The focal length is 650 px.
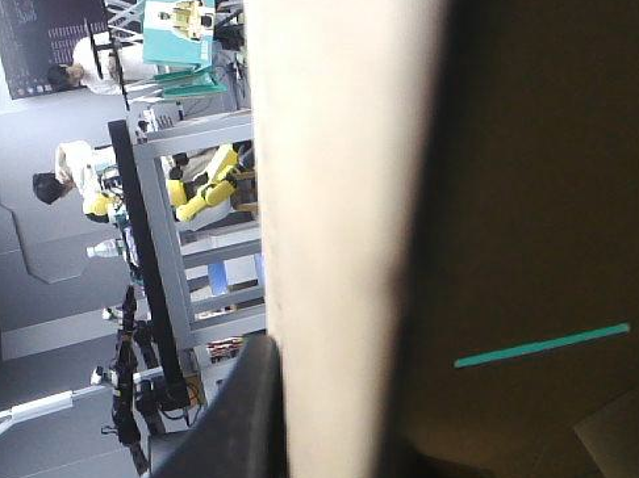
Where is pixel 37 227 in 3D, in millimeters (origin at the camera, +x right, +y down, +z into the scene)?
(-2421, -96, 5493)

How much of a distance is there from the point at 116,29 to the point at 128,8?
0.433 feet

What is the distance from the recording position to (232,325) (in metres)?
2.102

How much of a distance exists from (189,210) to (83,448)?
79.97 inches

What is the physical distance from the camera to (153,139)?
1.912m

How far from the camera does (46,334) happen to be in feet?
18.590

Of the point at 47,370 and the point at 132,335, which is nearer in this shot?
the point at 132,335

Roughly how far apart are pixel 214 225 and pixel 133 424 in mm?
2595

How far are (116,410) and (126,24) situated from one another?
201.0 centimetres

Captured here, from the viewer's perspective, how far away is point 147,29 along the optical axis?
3.033m

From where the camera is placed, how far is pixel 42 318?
225.72 inches

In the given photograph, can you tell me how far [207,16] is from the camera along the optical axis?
312.0 cm

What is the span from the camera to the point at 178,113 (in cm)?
428.4

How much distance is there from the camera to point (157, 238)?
1886mm

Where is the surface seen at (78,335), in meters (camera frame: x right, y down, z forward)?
(-2.148, 0.861, 5.752)

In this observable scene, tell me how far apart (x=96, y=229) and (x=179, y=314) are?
155.23 inches

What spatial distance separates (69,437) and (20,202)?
2.018 meters

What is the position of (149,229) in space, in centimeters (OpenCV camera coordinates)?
(-48.9, -2.8, 184.6)

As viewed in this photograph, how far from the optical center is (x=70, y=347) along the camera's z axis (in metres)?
5.747

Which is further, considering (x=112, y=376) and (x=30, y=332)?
(x=30, y=332)
